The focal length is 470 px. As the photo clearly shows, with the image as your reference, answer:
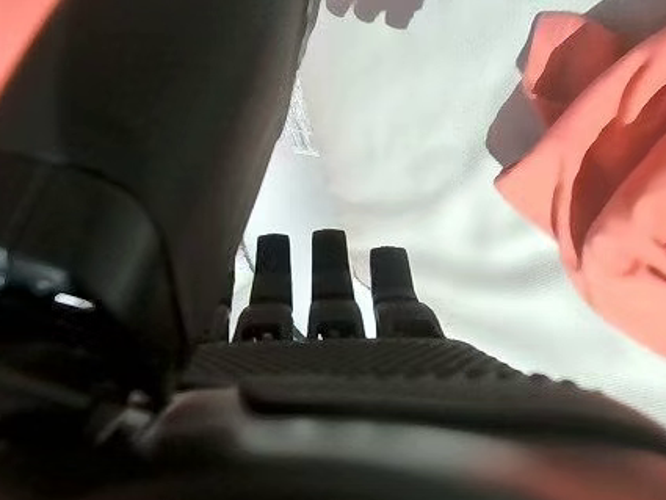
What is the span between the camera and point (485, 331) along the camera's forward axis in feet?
1.790

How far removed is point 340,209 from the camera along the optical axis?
0.621 metres

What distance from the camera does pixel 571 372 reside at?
48.9 cm

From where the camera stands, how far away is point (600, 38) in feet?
0.998
